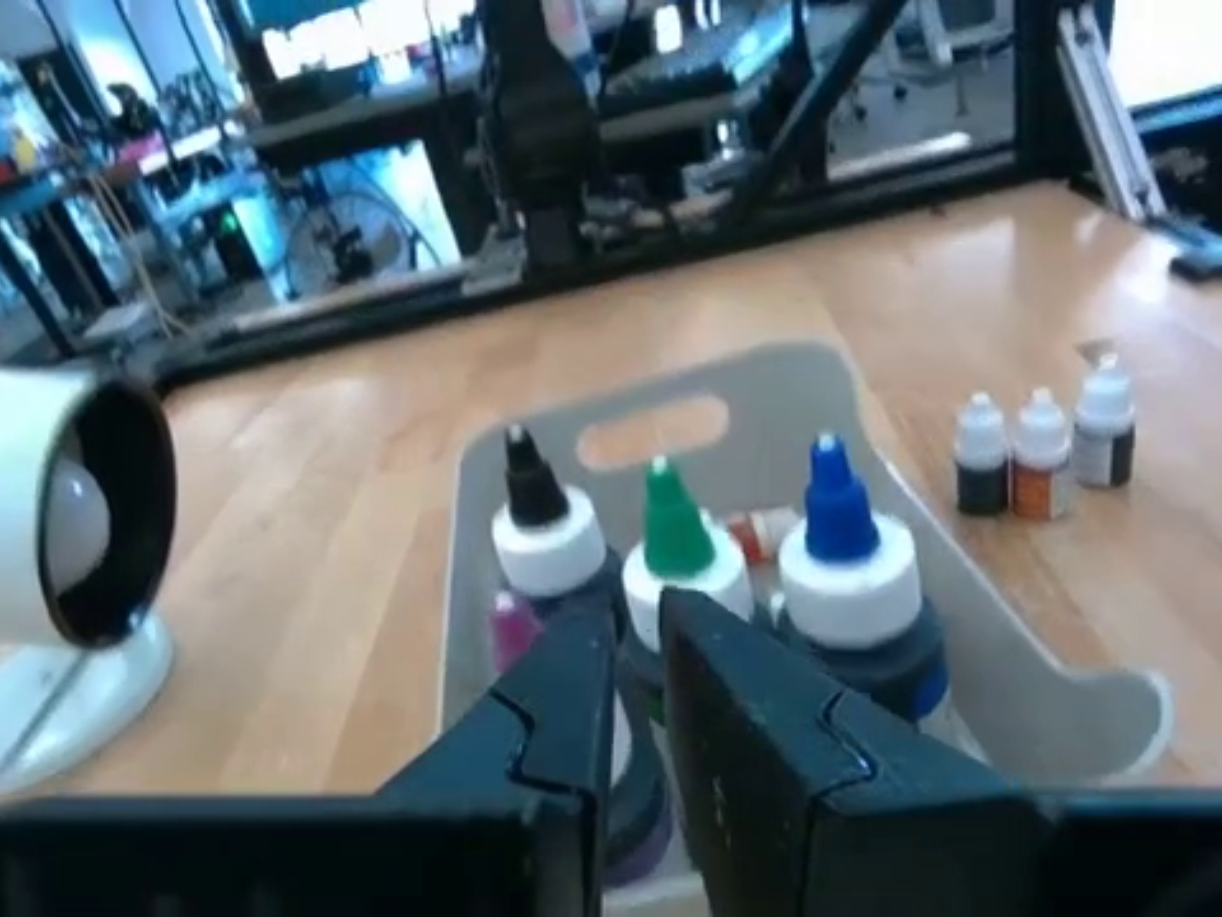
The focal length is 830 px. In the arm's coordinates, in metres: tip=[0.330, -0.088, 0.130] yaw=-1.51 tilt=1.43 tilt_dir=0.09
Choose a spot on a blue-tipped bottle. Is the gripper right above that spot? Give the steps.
Blue-tipped bottle: pixel (859, 612)
Going straight down, the gripper lands: below the picture
Offset right in the picture ≈ 0.043 m
Offset up in the picture ≈ 0.049 m
Picture right, in the arm's axes = (cos(yaw), sin(yaw)) = (cos(-1.51), sin(-1.51)) = (0.061, -0.998)
Picture up, in the arm's axes = (-sin(yaw), cos(yaw)) = (0.998, 0.061)
Move = offset right * picture right + offset up * picture up = 0.043 * (0.061, -0.998) + 0.049 * (0.998, 0.061) = (0.052, -0.040) m
Goal = tip + move = (0.330, -0.088) + (0.052, -0.040) = (0.382, -0.128) m
Length of the move = sqrt(0.052^2 + (-0.040)^2) = 0.066 m
Lined up (within 0.02 m)? 0.066 >= 0.02, so no
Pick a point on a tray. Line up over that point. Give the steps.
Tray: pixel (1067, 724)
Going straight down, the gripper lands: below the picture
Offset right in the picture ≈ 0.089 m
Offset up in the picture ≈ 0.051 m
Picture right, in the arm's axes = (cos(yaw), sin(yaw)) = (cos(-1.51), sin(-1.51)) = (0.061, -0.998)
Picture up, in the arm's axes = (-sin(yaw), cos(yaw)) = (0.998, 0.061)
Move = offset right * picture right + offset up * picture up = 0.089 * (0.061, -0.998) + 0.051 * (0.998, 0.061) = (0.056, -0.086) m
Goal = tip + move = (0.330, -0.088) + (0.056, -0.086) = (0.386, -0.174) m
Length of the move = sqrt(0.056^2 + (-0.086)^2) = 0.103 m
Lined up already (within 0.02 m)? 0.103 >= 0.02, so no
